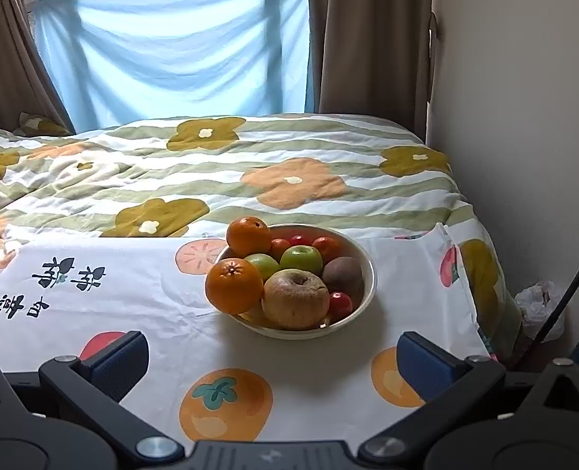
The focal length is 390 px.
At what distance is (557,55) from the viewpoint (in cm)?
70.9

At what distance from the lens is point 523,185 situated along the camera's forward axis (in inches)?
37.56

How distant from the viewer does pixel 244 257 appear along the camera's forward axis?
0.485 m

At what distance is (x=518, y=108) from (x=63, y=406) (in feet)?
3.875

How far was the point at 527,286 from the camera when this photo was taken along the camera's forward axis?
0.949m

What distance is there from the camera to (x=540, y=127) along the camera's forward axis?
2.746 ft

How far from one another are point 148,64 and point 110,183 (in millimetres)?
791

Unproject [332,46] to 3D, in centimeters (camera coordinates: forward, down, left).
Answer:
(145.6, -77.6, -18.3)

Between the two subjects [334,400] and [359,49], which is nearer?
[334,400]

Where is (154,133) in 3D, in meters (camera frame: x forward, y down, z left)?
(1.398, -0.395, 0.514)

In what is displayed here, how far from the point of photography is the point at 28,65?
1.407 meters

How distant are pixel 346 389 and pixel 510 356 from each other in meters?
0.670

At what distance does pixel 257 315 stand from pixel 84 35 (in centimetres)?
173.3

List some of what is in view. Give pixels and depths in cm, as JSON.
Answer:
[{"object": "brownish apple", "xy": [296, 299], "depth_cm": 39.2}, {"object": "large orange", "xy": [235, 286], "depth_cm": 39.8}, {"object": "fruit bowl", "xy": [361, 257], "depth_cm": 50.0}]

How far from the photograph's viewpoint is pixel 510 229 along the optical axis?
1034mm

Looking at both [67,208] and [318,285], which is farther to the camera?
[67,208]

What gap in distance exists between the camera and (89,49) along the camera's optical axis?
151.5 cm
